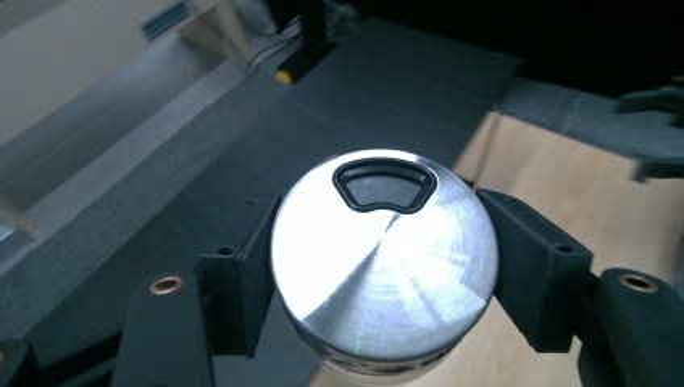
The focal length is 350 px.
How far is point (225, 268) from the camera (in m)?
0.07
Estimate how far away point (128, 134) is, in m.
2.03
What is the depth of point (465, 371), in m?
0.47
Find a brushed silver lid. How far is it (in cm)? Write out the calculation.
Pixel: (386, 266)
Opposite edges: (281, 294), (491, 224)
Apparent span = sqrt((491 - 281)^2 + (294 - 224)^2) = 221 px
Actual span ≈ 5.4 cm
Distance = focal length * actual span / apparent span = 350 * 5.4 / 221 = 8.6 cm
